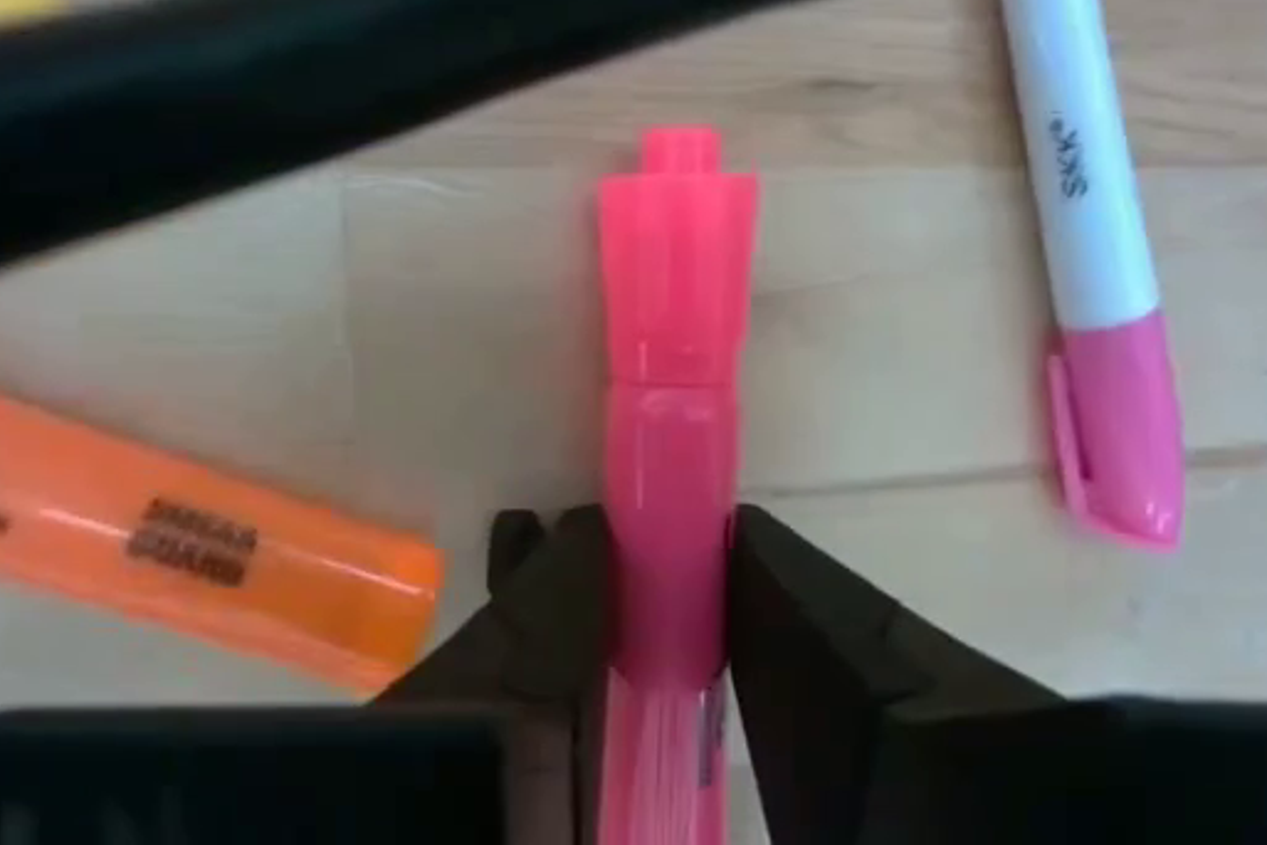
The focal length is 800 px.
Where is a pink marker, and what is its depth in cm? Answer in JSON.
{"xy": [673, 401], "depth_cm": 9.0}
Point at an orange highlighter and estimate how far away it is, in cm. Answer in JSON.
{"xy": [97, 512], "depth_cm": 8.2}
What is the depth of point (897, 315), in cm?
10.5
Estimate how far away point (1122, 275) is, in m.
0.101
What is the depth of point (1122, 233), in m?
0.100
